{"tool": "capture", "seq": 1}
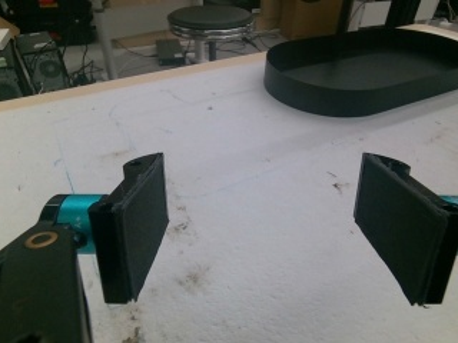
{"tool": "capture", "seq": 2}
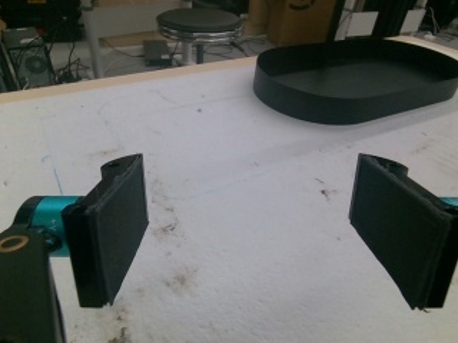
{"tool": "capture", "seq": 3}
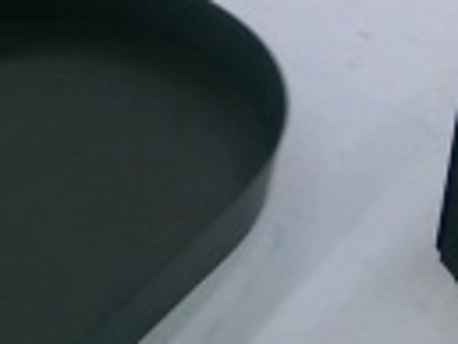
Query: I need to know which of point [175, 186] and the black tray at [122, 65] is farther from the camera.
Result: the black tray at [122, 65]
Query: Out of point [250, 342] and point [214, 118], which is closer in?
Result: point [250, 342]
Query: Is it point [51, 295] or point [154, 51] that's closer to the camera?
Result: point [51, 295]
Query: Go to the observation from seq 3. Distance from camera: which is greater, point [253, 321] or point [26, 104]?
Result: point [26, 104]
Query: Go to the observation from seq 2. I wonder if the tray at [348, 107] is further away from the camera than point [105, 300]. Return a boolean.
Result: true
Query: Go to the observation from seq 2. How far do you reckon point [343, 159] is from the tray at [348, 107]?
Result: 6.6 centimetres
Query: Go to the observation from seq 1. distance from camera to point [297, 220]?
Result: 20.6 centimetres
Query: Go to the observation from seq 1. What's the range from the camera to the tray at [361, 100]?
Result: 30.2 centimetres
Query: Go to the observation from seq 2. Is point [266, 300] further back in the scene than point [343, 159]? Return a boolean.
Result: false
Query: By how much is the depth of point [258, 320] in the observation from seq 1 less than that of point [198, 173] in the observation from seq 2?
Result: 9.0 centimetres
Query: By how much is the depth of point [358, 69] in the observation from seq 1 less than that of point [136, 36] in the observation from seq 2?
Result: 187.9 centimetres
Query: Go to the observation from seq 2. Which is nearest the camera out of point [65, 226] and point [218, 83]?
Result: point [65, 226]
